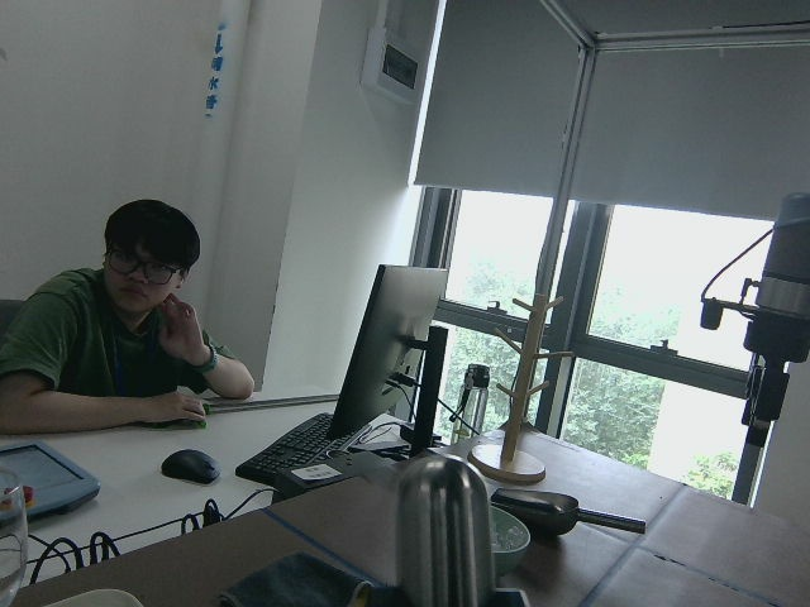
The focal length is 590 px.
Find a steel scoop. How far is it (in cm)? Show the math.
Pixel: (547, 512)
Edges: (500, 507), (645, 524)
Size in the image = √((645 − 500)² + (524 − 507)²) = 146 px
Real size ≈ 20.5 cm
Depth = focal length × real size / size in the image = 590 × 20.5 / 146 = 82.8 cm
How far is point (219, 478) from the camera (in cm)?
109.3
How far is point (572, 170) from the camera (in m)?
1.365
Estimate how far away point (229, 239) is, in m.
2.463
